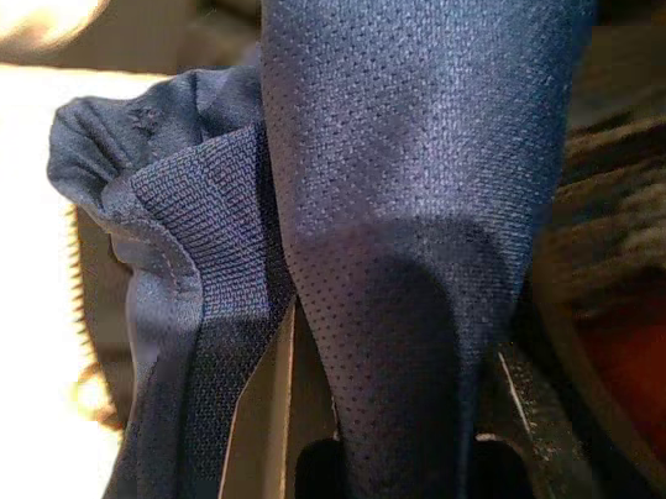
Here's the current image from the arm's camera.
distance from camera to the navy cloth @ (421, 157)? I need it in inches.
2.9 inches
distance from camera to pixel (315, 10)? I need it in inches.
3.1 inches
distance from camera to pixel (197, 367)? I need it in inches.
4.1 inches
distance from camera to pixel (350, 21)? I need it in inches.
3.0 inches
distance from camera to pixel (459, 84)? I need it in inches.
2.9 inches
